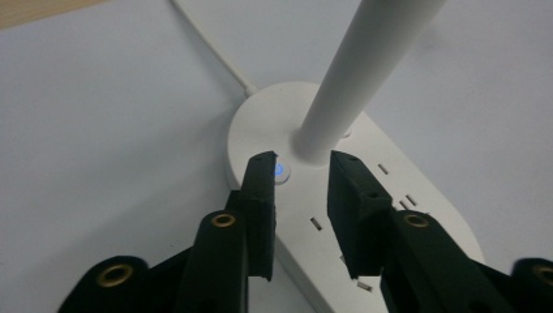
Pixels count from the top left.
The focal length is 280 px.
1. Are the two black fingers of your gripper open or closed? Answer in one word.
Open
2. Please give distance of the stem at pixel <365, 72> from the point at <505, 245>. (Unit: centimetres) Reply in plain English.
Around 19.1 centimetres.
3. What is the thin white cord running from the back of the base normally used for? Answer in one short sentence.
It is normally used to supply the device with electrical power.
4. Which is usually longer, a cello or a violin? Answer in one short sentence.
A cello is usually longer than a violin.
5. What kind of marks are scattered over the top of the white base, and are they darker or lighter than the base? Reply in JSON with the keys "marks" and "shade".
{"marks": "short slots", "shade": "darker"}
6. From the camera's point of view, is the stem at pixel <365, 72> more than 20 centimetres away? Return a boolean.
false
